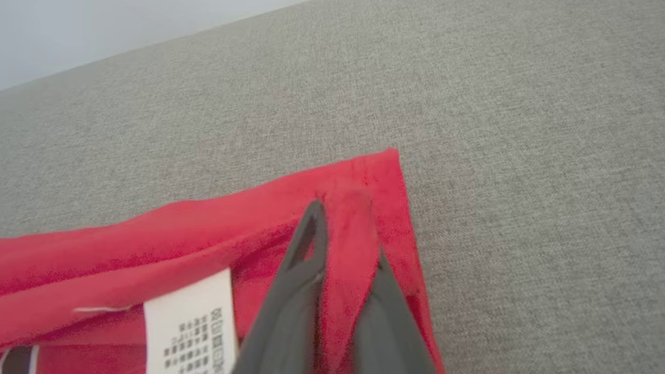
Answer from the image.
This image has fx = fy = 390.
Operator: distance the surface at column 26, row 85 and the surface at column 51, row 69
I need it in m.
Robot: I'd say 0.214 m.
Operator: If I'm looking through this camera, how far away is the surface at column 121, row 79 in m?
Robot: About 0.310 m.
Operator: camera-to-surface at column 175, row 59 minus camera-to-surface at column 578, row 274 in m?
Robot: About 0.189 m.
